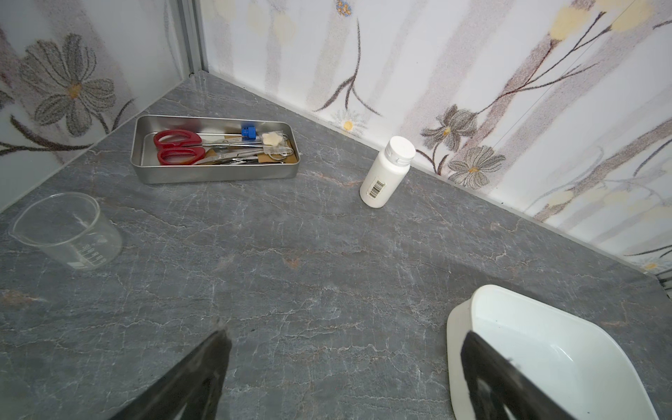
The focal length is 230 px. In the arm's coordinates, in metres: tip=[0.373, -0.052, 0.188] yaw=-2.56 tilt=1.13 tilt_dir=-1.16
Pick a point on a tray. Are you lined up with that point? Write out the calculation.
Tray: pixel (215, 175)
Spot straight below the gripper: (279, 371)
Error right in the image ≈ -0.116 m
Error up in the image ≈ 0.202 m
Image right, in the arm's axes = (cos(yaw), sin(yaw)) = (cos(-2.56), sin(-2.56)) = (-0.836, -0.549)
Image up, in the arm's axes = (-sin(yaw), cos(yaw)) = (0.549, -0.836)
Move = error right × image right + error up × image up = -0.116 × (-0.836, -0.549) + 0.202 × (0.549, -0.836) = (0.208, -0.105) m
Target = tip + move = (0.373, -0.052) + (0.208, -0.105) = (0.581, -0.157) m
Distance to move = √(0.208² + (-0.105)²) = 0.233 m
Lined up (within 0.02 m)? 0.233 ≥ 0.02, so no
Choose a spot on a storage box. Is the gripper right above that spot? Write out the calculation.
Storage box: pixel (527, 327)
Spot straight below the gripper: (279, 371)
Error right in the image ≈ 0.349 m
Error up in the image ≈ 0.057 m
Image right, in the arm's axes = (cos(yaw), sin(yaw)) = (cos(-2.56), sin(-2.56)) = (-0.836, -0.549)
Image up, in the arm's axes = (-sin(yaw), cos(yaw)) = (0.549, -0.836)
Move = error right × image right + error up × image up = 0.349 × (-0.836, -0.549) + 0.057 × (0.549, -0.836) = (-0.260, -0.239) m
Target = tip + move = (0.373, -0.052) + (-0.260, -0.239) = (0.113, -0.291) m
Distance to move = √((-0.260)² + (-0.239)²) = 0.353 m
Lined up (within 0.02 m)? 0.353 ≥ 0.02, so no
